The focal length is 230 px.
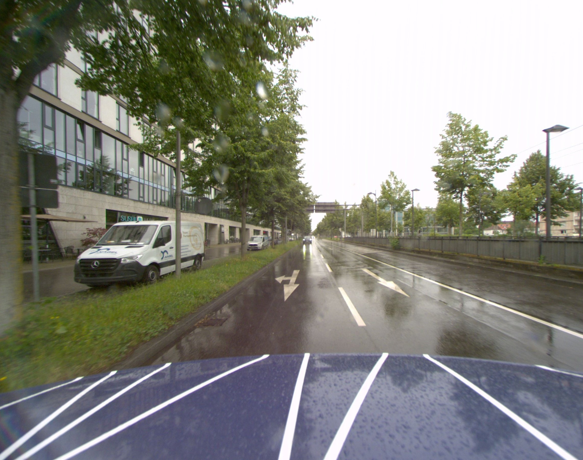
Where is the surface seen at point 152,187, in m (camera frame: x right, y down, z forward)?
(-14.67, -4.54, 26.02)

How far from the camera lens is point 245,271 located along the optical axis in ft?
32.4

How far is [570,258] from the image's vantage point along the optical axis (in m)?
6.14

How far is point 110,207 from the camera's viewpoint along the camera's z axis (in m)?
20.5

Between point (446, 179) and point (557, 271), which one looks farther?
point (446, 179)

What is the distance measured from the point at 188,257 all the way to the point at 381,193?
63.8ft

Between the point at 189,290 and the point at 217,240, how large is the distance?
37.8 m

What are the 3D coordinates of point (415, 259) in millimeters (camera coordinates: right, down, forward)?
(7933, 1874, 14118)

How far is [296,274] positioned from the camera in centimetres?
1008

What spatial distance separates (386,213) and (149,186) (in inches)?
2042

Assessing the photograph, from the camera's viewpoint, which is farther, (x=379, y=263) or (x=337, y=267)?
(x=379, y=263)

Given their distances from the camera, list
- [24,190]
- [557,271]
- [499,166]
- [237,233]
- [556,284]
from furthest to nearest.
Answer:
[237,233] > [24,190] > [499,166] > [557,271] > [556,284]

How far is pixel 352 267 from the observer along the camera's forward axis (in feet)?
36.2

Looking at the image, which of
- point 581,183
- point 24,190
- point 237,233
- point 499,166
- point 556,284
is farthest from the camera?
point 237,233

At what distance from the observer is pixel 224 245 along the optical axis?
38562 millimetres

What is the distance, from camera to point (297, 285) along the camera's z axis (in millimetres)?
7918

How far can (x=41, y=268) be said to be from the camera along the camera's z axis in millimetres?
12804

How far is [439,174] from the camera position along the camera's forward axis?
41.0ft

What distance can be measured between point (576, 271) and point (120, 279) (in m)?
13.5

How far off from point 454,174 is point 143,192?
2655cm

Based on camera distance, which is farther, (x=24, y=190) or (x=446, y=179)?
(x=24, y=190)

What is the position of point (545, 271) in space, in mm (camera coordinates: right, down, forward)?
(8058, 1324, 6698)

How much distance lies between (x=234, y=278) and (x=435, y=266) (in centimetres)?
1193
